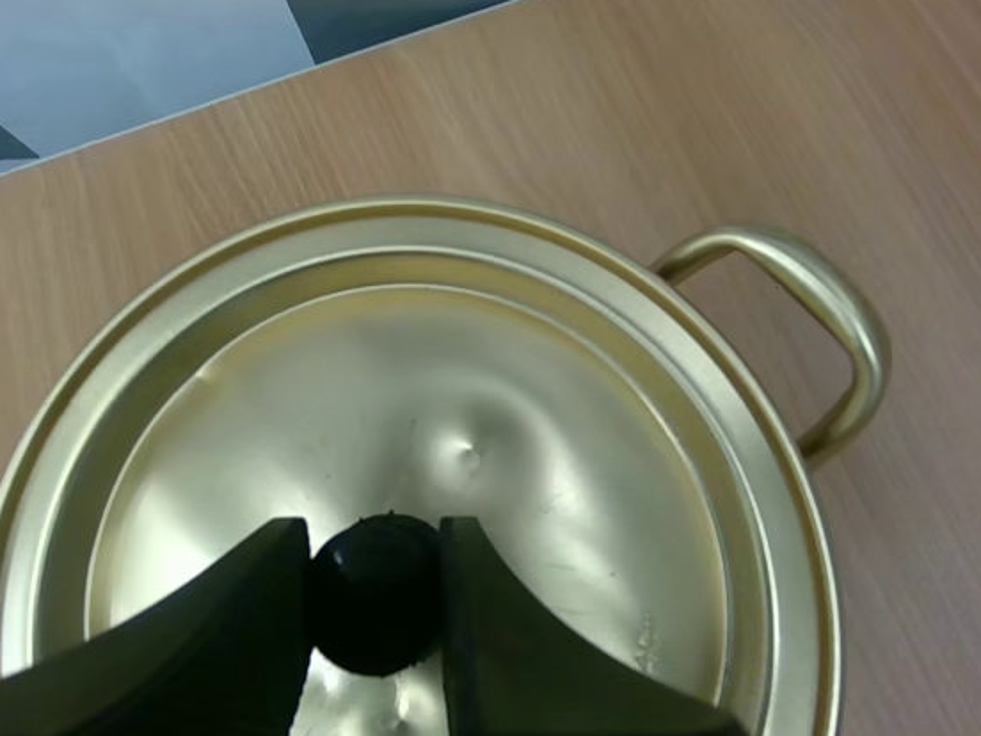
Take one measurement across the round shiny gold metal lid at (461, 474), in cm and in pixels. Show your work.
Real span: about 17.3 cm
Endpoints: (38, 417), (819, 523)
Span in pixels = sqrt((819 - 38)^2 + (523 - 417)^2) = 788 px
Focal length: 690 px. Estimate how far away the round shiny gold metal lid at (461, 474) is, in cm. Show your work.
Depth = focal length * real span / span in pixels = 690 * 17.3 / 788 = 15.1 cm
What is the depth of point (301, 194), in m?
0.25
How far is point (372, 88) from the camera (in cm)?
26.2
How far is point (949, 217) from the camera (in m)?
0.23
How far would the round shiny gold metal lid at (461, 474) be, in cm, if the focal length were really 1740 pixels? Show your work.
Depth = focal length * real span / span in pixels = 1740 * 17.3 / 788 = 38.2 cm
